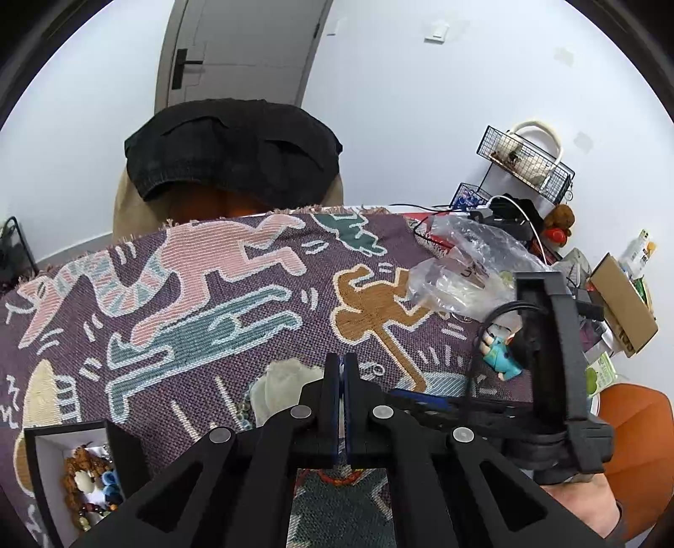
The small teal figurine at 501,350 and pixel 337,198: which one is nearer to the camera?
Answer: small teal figurine at 501,350
Pixel 368,198 and pixel 290,350: which one is nearer to the camera?
Answer: pixel 290,350
Pixel 311,353 and pixel 276,130: which one is nearer to the camera?
Answer: pixel 311,353
Estimate how far from the lens pixel 325,450 is. Answer in cm. Roughly is fine. Number only.
Answer: 7
Please compute the straight-line distance between the small teal figurine at 501,350 and pixel 276,130. Answer in cm. Roughly is fine. Number only.
Answer: 56
Compute the depth of pixel 223,441 in camera coordinates. Answer in cm. Roughly is fine. Number only.
Answer: 6
